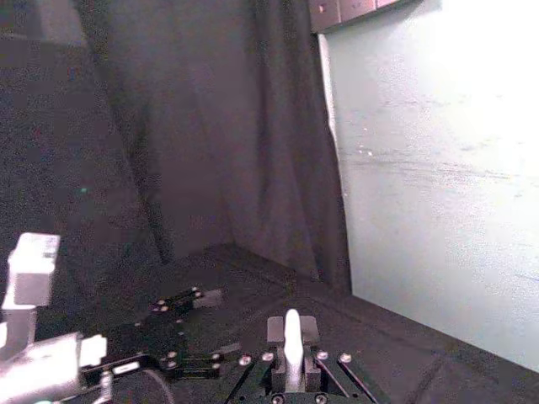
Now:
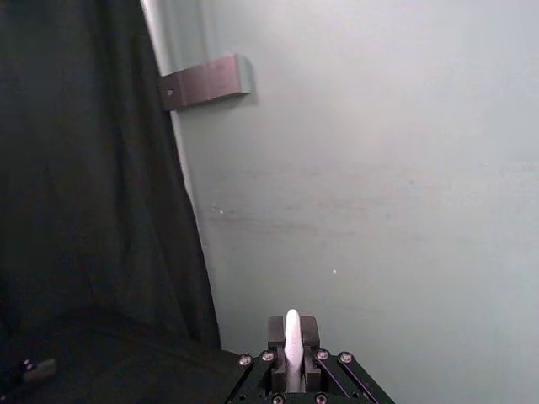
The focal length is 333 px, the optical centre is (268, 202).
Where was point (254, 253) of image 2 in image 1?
[408, 204]
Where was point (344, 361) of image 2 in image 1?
on the gripper
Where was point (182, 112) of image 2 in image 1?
[331, 34]
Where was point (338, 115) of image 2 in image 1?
out of view
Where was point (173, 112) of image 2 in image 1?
[320, 35]
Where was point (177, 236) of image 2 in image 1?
[316, 179]
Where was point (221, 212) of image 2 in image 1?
[370, 154]
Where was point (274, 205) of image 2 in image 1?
[445, 145]
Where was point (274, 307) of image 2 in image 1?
[426, 268]
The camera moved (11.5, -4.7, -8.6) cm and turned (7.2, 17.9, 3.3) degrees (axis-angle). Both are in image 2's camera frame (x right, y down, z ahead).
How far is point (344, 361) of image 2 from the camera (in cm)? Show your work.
In image 1: it moves with the camera, so can't triangulate
Depth by eye ≈ 13.3 cm
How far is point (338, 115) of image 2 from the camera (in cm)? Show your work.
In image 1: out of view, so can't triangulate
Depth by eye ≈ 69.5 cm
